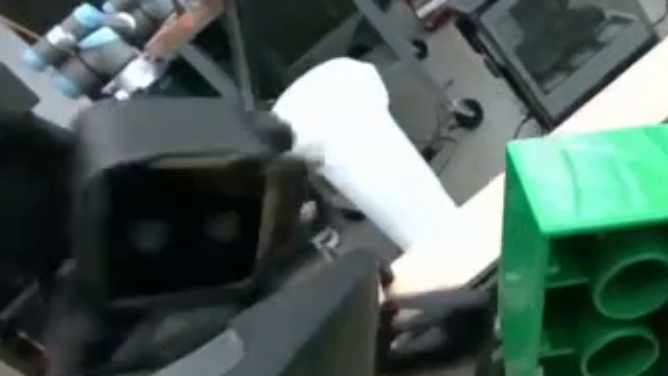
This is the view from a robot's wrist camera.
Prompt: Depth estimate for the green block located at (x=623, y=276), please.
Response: 8.7 cm

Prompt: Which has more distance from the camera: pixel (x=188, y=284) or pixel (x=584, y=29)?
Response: pixel (x=584, y=29)

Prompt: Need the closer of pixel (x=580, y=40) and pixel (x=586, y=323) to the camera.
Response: pixel (x=586, y=323)

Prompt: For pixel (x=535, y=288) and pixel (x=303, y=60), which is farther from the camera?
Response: pixel (x=303, y=60)

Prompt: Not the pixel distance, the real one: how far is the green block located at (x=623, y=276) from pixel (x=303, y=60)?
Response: 350.4 cm

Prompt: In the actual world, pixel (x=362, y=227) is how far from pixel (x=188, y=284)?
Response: 234.9 cm

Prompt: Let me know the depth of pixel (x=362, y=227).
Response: 253.6 cm

